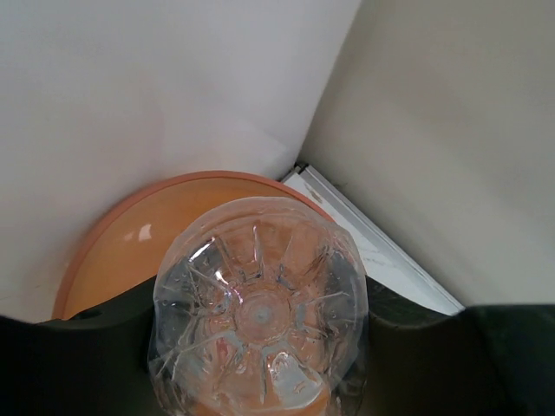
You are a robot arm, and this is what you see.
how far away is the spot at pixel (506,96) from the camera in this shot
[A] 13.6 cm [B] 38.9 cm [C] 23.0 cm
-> B
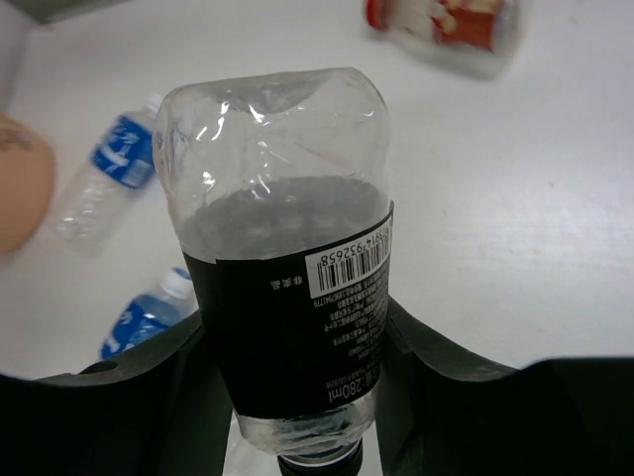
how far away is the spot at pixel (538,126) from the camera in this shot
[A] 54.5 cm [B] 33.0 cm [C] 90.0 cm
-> B
